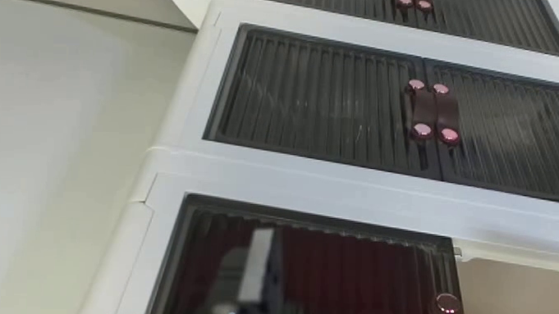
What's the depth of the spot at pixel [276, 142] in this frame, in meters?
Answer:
0.498m from the camera.
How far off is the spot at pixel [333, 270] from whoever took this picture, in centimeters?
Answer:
Estimated at 40.5cm.
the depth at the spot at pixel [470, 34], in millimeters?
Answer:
Maybe 711mm.
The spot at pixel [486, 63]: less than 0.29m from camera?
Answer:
no
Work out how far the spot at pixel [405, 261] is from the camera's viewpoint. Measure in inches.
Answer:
16.4in or so.
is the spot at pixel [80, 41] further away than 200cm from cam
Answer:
no
